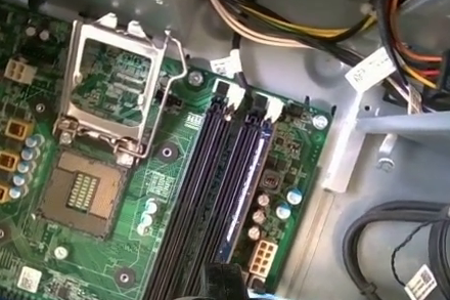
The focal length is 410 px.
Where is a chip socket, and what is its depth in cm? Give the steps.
Location: (84, 187)
Opposite edges: (48, 182), (118, 205)
Size in pixels = √((118 - 48)² + (205 - 182)²) = 74 px
Actual size ≈ 4.1 cm
Depth = focal length · actual size / size in pixels = 410 · 4.1 / 74 = 22.7 cm
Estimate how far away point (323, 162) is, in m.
0.232
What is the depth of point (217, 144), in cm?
21.8
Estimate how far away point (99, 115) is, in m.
0.224
